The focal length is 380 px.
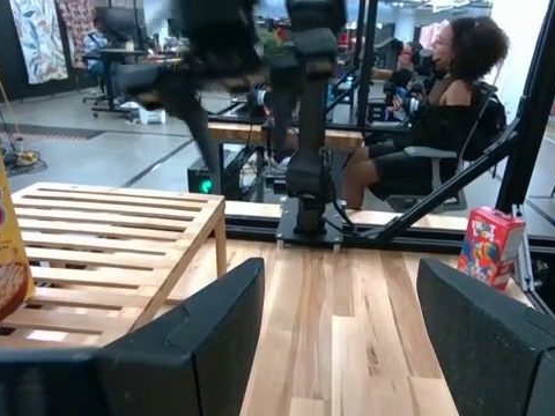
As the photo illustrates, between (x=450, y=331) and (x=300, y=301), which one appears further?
(x=300, y=301)

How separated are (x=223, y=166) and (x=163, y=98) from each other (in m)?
1.65

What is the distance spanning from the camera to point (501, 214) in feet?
1.88

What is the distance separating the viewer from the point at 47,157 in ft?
12.76

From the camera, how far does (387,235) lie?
706mm

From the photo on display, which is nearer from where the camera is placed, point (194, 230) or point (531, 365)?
point (531, 365)

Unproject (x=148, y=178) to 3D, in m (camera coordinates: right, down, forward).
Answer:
(-1.134, -0.262, 3.442)

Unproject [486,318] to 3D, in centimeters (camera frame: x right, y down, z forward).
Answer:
(4.0, 2.1, 6.8)

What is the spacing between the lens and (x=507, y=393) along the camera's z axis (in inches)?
2.46

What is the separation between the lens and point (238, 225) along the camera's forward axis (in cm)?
77.7

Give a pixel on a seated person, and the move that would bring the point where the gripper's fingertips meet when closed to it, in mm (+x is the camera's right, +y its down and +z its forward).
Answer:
[448,104], offset (795, -515, 1612)

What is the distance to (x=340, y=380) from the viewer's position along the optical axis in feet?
1.41

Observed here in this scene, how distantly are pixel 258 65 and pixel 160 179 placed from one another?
3.26 metres

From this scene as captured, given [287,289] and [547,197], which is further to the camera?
[547,197]

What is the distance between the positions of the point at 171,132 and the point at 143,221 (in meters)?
4.73

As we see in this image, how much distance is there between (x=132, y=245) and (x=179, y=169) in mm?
3428

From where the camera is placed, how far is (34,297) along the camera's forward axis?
0.989 feet

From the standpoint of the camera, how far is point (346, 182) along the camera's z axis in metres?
1.93
